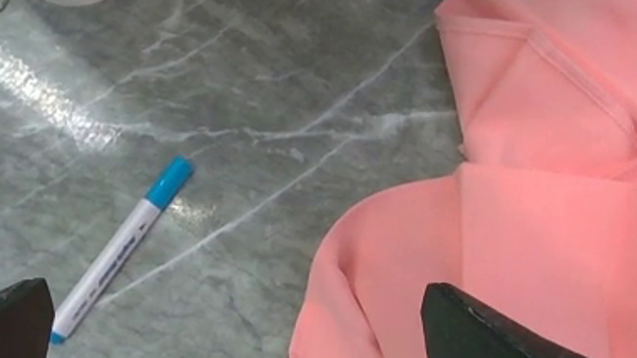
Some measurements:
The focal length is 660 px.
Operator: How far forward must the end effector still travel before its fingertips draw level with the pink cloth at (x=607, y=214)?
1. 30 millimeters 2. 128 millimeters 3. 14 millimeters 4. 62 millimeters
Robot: 2
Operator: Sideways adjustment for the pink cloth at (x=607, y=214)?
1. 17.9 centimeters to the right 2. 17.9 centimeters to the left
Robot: 1
